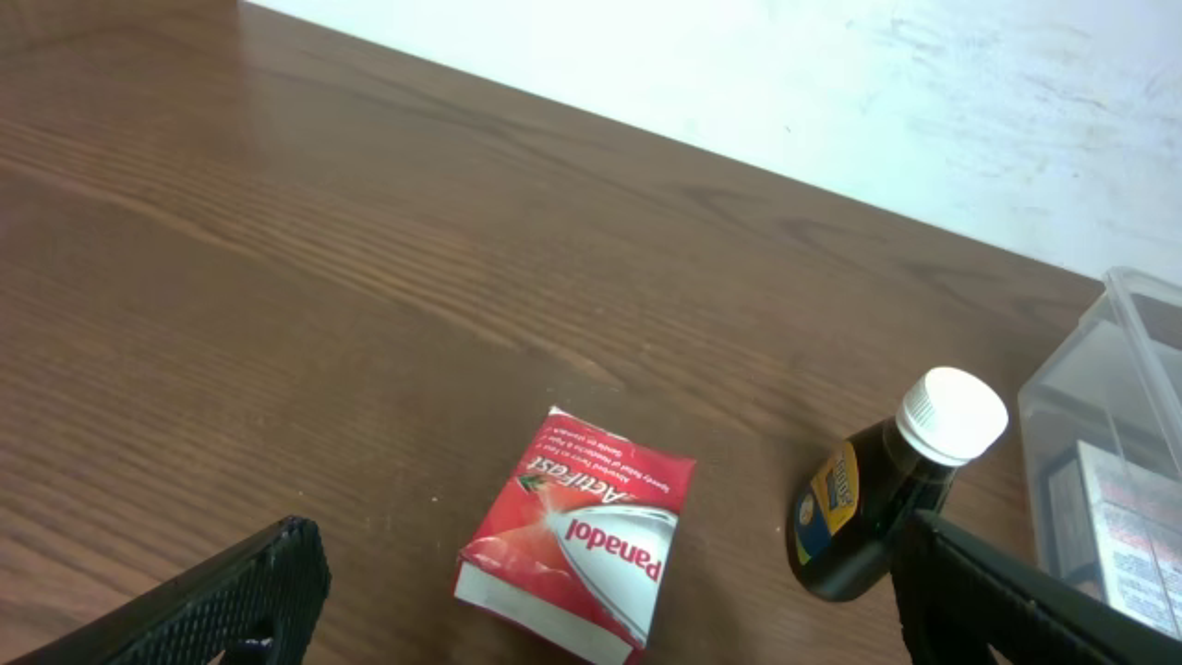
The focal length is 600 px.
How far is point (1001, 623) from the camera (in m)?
0.070
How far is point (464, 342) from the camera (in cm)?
33.2
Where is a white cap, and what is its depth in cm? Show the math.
Pixel: (953, 418)
Edge pixels: (917, 450), (984, 383)
Apparent size = √((984 − 917)² + (450 − 383)²) = 95 px
Actual size ≈ 3.4 cm
Distance = focal length × actual size / apparent size = 600 × 3.4 / 95 = 21.5 cm
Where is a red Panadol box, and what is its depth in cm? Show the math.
Pixel: (564, 560)
Edge pixels: (493, 504), (665, 570)
Apparent size = √((665 − 493)² + (570 − 504)²) = 184 px
Actual size ≈ 6.9 cm
Distance = focal length × actual size / apparent size = 600 × 6.9 / 184 = 22.5 cm
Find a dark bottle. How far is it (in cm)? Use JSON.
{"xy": [883, 479], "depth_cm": 22.3}
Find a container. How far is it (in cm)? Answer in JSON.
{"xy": [1097, 399], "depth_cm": 31.3}
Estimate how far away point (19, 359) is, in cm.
26.5
